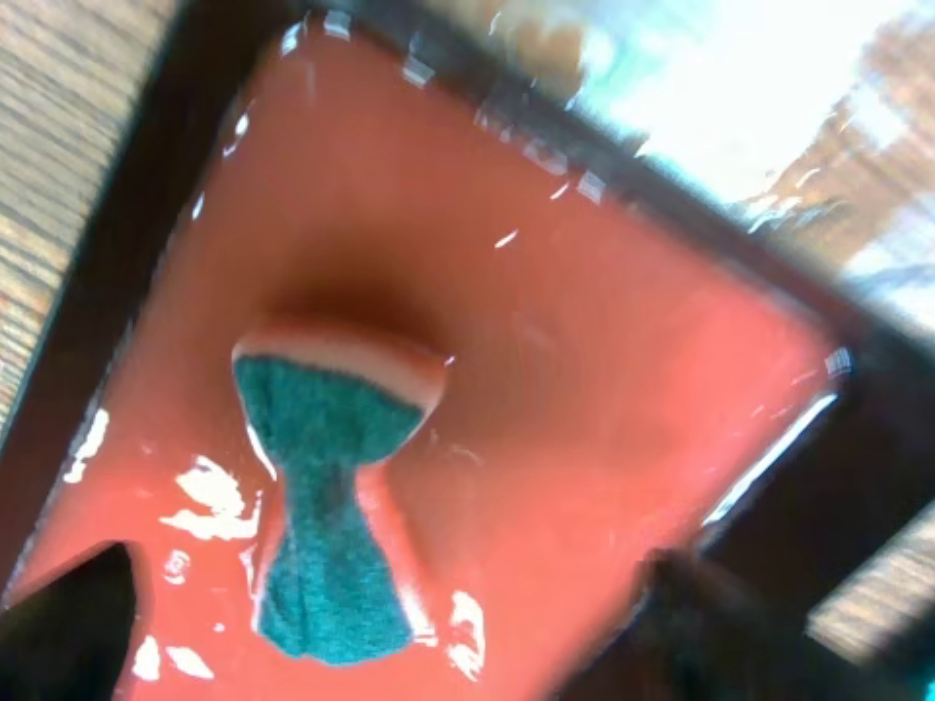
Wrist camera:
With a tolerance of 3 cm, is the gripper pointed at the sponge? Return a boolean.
True
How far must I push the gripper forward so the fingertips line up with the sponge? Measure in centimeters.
6.1
